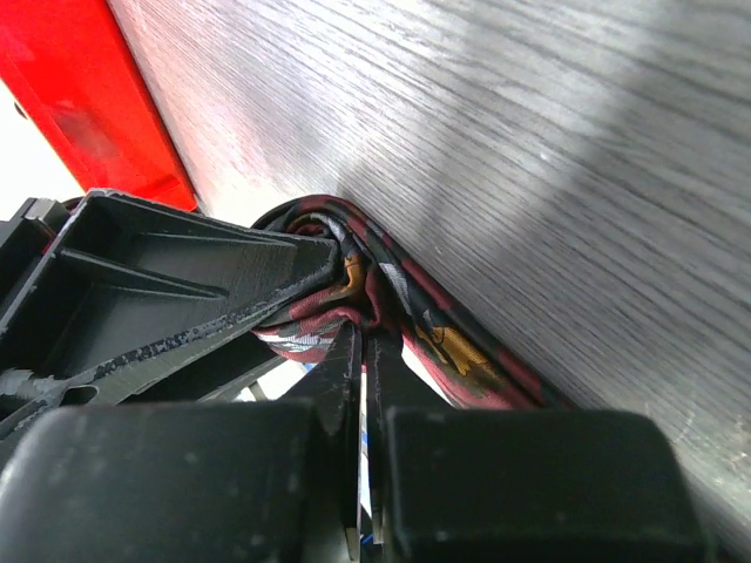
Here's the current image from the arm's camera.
| hand lateral shift for the fabric at (x=381, y=292) | right 0.004 m |
